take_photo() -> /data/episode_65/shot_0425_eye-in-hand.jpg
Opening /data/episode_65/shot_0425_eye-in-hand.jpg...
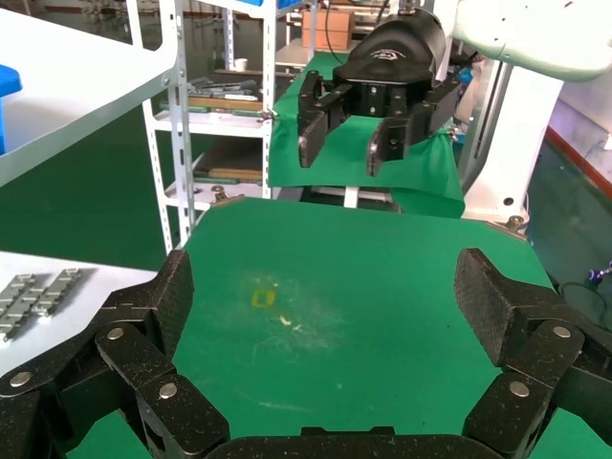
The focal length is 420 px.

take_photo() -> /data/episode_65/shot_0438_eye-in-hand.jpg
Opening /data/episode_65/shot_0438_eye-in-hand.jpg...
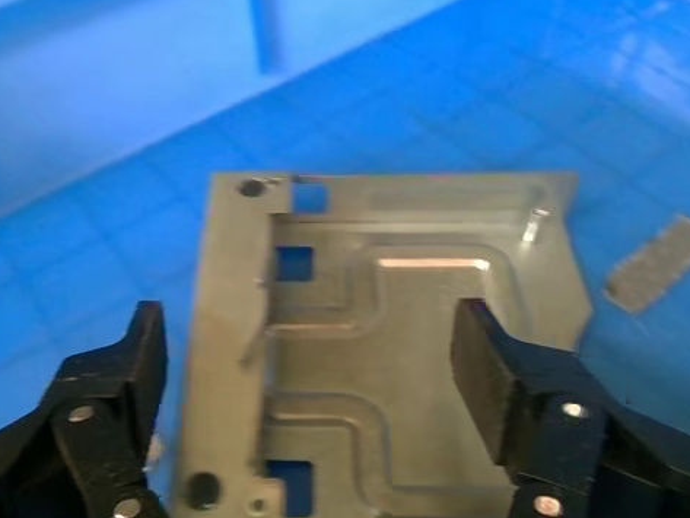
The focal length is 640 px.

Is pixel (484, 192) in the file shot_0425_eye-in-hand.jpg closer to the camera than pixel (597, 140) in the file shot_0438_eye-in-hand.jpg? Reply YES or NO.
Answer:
NO
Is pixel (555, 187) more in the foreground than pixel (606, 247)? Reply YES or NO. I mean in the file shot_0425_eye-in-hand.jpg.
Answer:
NO
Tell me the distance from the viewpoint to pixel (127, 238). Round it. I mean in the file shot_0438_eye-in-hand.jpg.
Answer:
About 0.3 meters
